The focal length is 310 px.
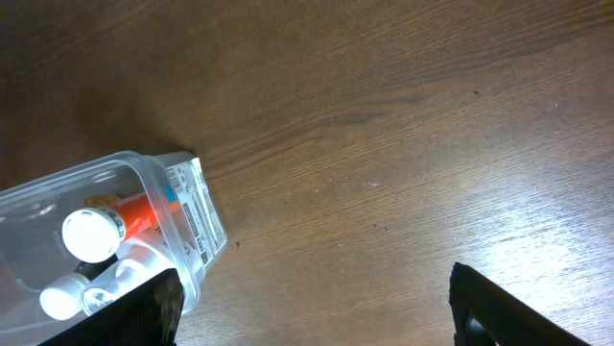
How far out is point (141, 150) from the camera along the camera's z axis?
0.33m

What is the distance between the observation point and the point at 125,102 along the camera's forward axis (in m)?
0.32

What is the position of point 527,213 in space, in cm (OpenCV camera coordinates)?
(20.4, 3.8, 28.2)

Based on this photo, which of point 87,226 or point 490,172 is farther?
point 490,172

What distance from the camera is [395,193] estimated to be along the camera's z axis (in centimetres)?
29.7

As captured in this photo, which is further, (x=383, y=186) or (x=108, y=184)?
(x=108, y=184)

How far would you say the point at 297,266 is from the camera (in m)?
0.33

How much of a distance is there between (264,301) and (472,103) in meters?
0.29

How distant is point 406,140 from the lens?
0.29 metres

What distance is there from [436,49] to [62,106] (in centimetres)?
38.0

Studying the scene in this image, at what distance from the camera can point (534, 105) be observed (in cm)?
26.4

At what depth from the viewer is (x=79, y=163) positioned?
34.2cm

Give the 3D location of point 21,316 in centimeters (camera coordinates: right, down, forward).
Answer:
(-36.3, 18.6, 39.7)

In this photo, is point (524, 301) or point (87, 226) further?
point (524, 301)

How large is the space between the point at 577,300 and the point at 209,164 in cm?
37.8

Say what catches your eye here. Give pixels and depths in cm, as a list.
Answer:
- orange-red bottle (114, 223): 18.8 cm
- container (153, 192): 22.3 cm
- printed sticker (197, 220): 27.2 cm

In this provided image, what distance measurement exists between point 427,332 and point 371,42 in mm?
291

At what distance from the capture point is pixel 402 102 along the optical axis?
280 millimetres
